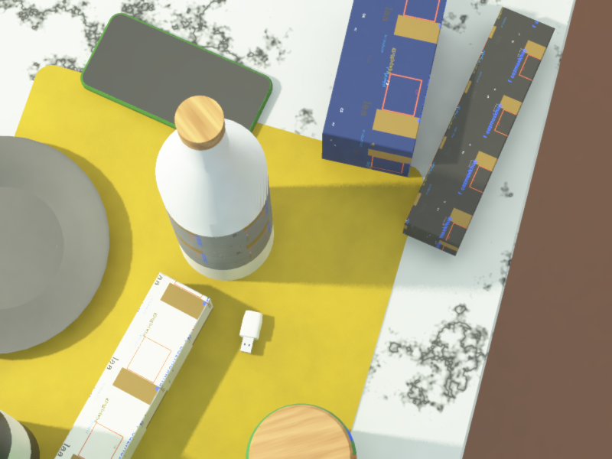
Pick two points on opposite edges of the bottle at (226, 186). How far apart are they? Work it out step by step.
Actual size ≈ 7.3 cm
Edges: (161, 193), (268, 182)
Size in pixels = √((268 − 161)² + (193 − 182)²) = 108 px
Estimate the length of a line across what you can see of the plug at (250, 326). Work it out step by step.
Actual size ≈ 3.3 cm
Edges: (245, 353), (254, 312)
Size in pixels = √((254 − 245)² + (353 − 312)²) = 42 px
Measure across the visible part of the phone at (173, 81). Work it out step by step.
Actual size ≈ 14.7 cm
Edges: (95, 47), (258, 118)
Size in pixels = √((258 − 95)² + (118 − 47)²) = 178 px
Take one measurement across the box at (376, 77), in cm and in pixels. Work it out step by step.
Actual size ≈ 7.1 cm
Edges: (337, 69), (427, 89)
Size in pixels = √((427 − 337)² + (89 − 69)²) = 92 px
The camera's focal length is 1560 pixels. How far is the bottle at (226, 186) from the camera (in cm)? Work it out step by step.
Depth = focal length × actual size ÷ size in pixels = 1560 × 7.3 ÷ 108 = 105.4 cm
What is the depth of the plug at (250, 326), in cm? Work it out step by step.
Depth = focal length × actual size ÷ size in pixels = 1560 × 3.3 ÷ 42 = 122.6 cm
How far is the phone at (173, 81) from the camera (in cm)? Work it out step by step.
Depth = focal length × actual size ÷ size in pixels = 1560 × 14.7 ÷ 178 = 128.8 cm
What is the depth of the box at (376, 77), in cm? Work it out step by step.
Depth = focal length × actual size ÷ size in pixels = 1560 × 7.1 ÷ 92 = 120.4 cm
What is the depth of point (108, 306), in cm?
122.6
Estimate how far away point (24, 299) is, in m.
1.224
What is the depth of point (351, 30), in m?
1.204
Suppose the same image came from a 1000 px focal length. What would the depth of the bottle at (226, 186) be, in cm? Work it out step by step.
Depth = focal length × actual size ÷ size in pixels = 1000 × 7.3 ÷ 108 = 67.6 cm
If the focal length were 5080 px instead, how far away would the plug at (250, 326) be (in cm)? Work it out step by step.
Depth = focal length × actual size ÷ size in pixels = 5080 × 3.3 ÷ 42 = 399.1 cm
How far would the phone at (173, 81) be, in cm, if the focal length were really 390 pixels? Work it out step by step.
Depth = focal length × actual size ÷ size in pixels = 390 × 14.7 ÷ 178 = 32.2 cm
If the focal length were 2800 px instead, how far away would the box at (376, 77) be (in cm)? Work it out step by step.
Depth = focal length × actual size ÷ size in pixels = 2800 × 7.1 ÷ 92 = 216.1 cm
